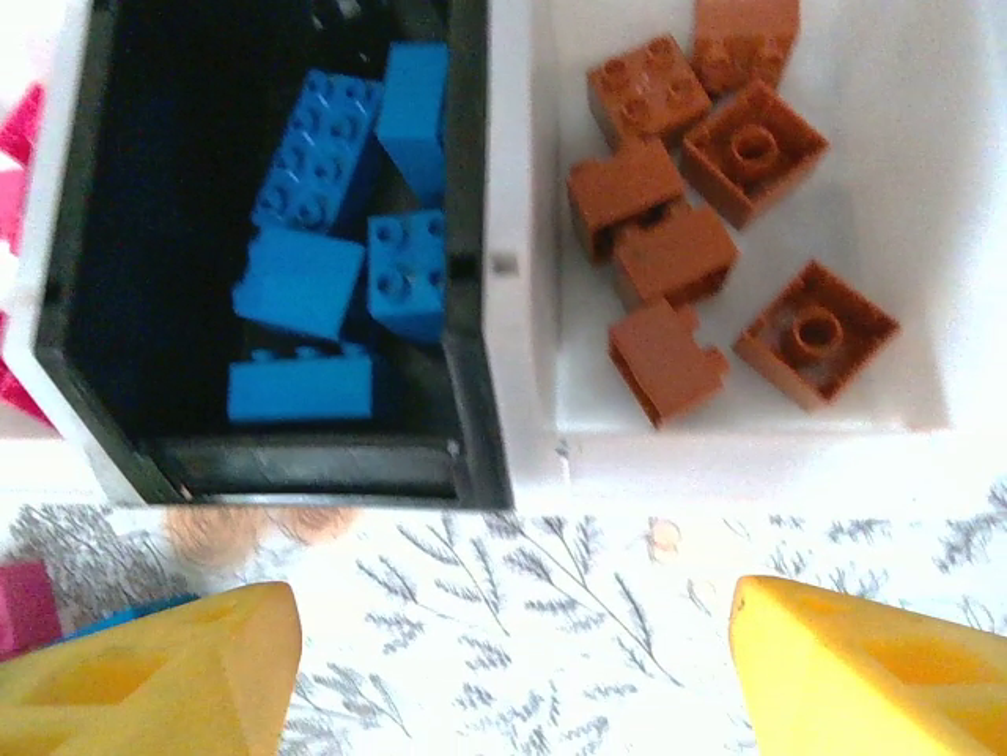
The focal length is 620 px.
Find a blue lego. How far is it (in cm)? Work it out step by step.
Pixel: (406, 266)
Endpoints: (407, 214), (407, 337)
Span in the image = 337 - 214 = 123 px
Physical span ≈ 3.9 cm
Depth = focal length · physical span / span in the image = 620 · 3.9 / 123 = 19.7 cm
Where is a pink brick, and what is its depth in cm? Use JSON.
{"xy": [29, 621], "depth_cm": 21.9}
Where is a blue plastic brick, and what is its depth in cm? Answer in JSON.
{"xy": [411, 125], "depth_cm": 18.5}
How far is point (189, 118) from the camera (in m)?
0.20
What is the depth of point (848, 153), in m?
0.20
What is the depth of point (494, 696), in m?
0.20
